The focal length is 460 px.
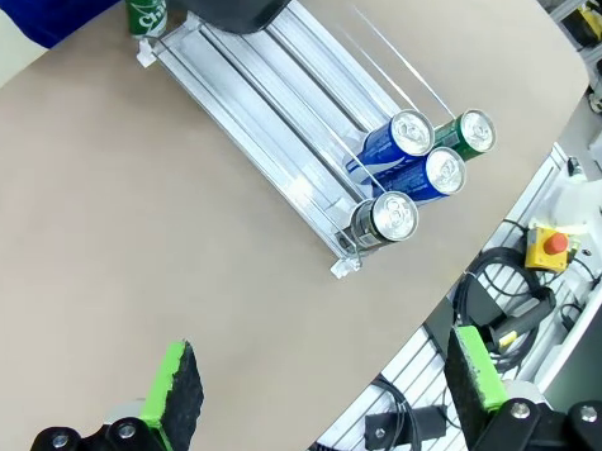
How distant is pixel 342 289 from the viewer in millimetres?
568

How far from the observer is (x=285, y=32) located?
59.3cm

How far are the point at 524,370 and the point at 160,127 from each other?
2.534 ft

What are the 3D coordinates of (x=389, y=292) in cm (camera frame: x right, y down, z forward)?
(11.5, 8.6, 58.5)

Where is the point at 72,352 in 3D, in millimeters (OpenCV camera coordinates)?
(-259, 147, 467)

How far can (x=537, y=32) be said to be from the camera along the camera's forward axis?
0.763 meters

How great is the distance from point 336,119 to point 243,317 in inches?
10.97

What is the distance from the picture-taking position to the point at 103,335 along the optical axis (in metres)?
0.480

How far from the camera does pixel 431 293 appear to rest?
23.76 inches

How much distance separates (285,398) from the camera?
1.731 feet

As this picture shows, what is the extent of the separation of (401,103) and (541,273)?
460 millimetres

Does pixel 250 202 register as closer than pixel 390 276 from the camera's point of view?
Yes

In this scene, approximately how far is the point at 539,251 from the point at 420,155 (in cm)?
45.8

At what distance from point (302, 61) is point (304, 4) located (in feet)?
0.342

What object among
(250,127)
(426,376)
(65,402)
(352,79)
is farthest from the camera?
(426,376)

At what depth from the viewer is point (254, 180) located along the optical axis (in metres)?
0.556

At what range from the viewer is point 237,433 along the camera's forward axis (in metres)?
0.505

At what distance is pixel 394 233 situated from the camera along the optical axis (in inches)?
18.11

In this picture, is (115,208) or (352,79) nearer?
(115,208)

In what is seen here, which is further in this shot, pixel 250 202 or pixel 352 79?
pixel 352 79

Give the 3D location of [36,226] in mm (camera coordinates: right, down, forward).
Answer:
(-308, 2, 475)

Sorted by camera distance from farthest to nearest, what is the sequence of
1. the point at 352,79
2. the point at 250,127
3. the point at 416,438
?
the point at 416,438, the point at 352,79, the point at 250,127

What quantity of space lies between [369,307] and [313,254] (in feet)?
0.327
